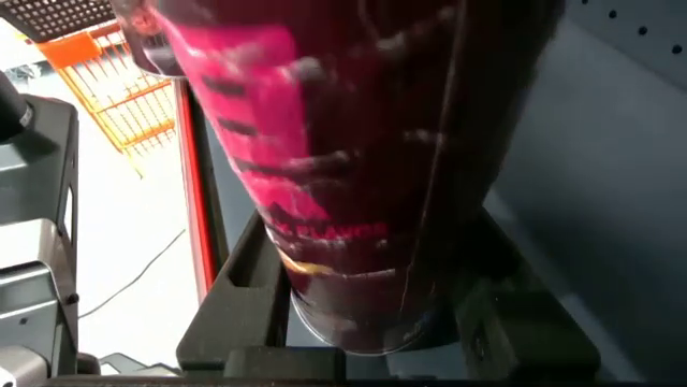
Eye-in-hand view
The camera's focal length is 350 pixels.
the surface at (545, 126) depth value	0.225 m
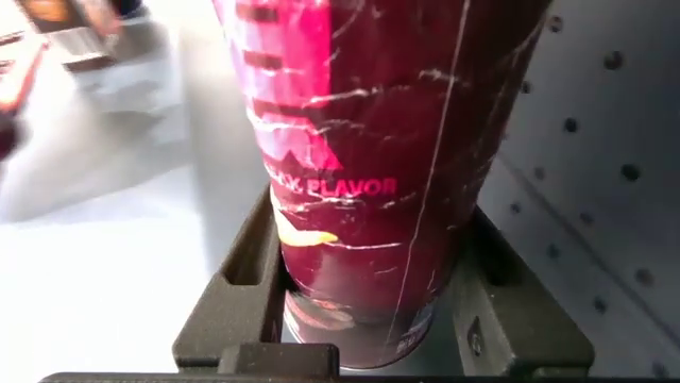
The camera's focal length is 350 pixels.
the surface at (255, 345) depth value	0.067 m
